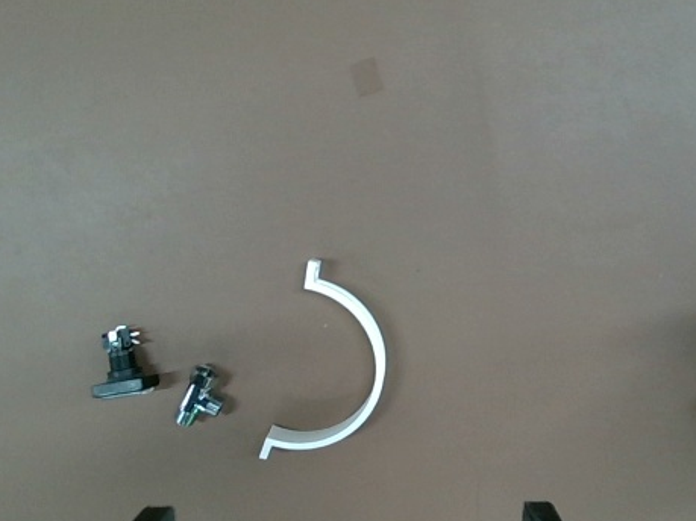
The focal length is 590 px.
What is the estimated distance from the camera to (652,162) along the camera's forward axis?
0.494 m

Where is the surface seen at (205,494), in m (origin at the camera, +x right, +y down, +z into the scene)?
(-0.141, 0.232, 0.577)

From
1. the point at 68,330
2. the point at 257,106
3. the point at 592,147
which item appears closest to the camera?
the point at 592,147

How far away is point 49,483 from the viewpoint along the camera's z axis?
1.957ft

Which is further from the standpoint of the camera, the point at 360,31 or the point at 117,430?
the point at 117,430

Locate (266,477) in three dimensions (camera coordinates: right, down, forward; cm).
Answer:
(-8.0, 21.3, 56.8)

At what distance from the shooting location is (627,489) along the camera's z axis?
524 millimetres

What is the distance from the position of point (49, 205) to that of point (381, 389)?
0.353 m

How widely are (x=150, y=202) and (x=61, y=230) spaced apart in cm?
9.2

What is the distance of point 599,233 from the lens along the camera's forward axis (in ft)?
1.659

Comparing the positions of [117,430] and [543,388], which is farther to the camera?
[117,430]

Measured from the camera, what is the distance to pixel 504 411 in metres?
0.532

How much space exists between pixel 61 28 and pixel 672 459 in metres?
0.680

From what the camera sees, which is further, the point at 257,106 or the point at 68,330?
the point at 68,330

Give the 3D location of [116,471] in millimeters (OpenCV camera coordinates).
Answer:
(-230, 211, 586)

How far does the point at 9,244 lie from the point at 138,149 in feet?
0.516

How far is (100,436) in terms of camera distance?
23.01 inches

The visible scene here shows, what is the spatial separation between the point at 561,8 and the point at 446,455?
0.409 m

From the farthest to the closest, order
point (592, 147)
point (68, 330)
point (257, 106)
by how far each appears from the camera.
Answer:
1. point (68, 330)
2. point (257, 106)
3. point (592, 147)

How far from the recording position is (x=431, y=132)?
1.694ft

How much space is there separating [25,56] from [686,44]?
576 mm

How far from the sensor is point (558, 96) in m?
0.500

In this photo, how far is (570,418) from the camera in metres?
0.525
